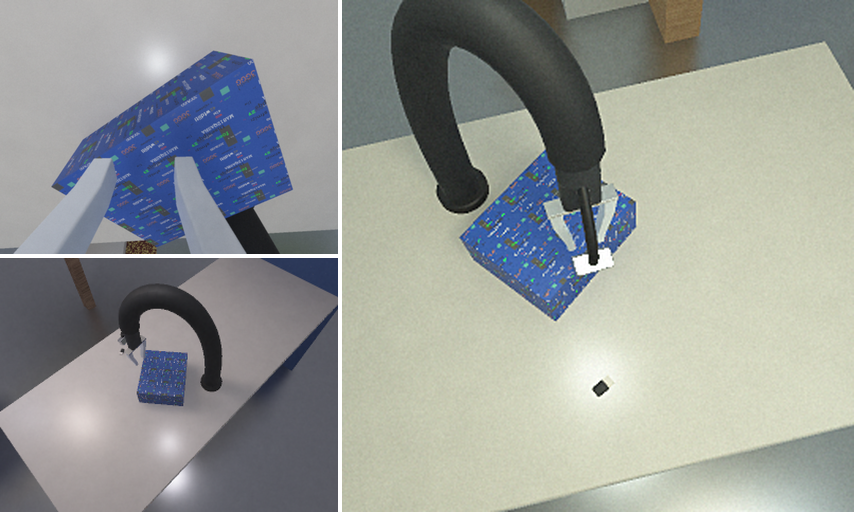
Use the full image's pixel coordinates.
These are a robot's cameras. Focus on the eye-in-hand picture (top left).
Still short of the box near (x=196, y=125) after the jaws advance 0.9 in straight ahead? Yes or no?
yes
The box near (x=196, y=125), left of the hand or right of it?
right
